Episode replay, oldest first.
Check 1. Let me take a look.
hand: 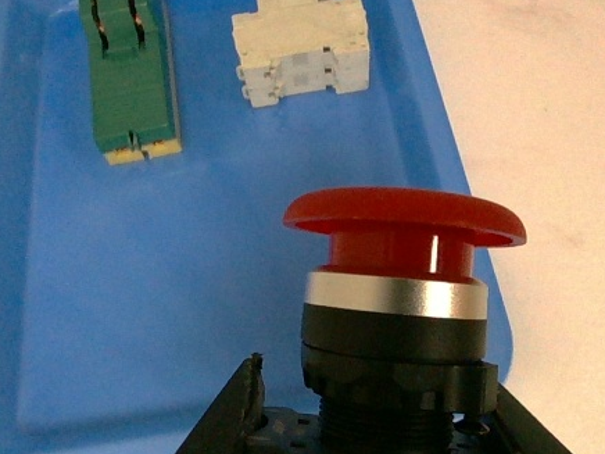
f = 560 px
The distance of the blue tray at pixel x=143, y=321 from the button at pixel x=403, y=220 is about 23 cm.
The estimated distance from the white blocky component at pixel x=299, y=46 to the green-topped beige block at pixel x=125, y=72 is 10 cm.
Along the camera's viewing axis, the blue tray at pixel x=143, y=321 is 29 cm out.
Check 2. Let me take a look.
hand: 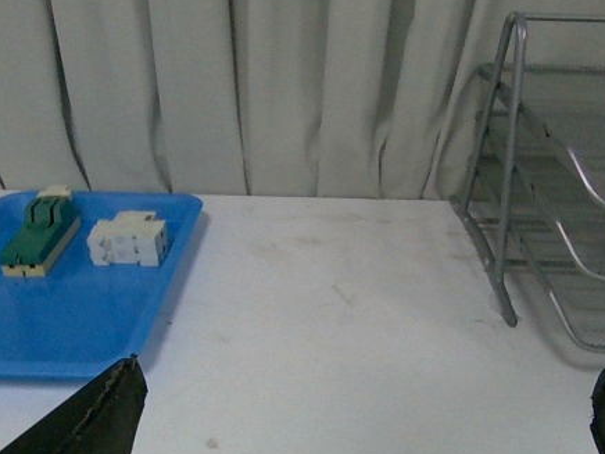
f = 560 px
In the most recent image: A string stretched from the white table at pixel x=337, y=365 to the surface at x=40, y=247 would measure 34 cm.
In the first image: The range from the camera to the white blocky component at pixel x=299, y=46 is 31 cm.
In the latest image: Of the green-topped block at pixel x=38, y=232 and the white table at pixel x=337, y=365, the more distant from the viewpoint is the green-topped block.
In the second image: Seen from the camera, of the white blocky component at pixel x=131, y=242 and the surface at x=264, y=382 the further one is the white blocky component at pixel x=131, y=242.
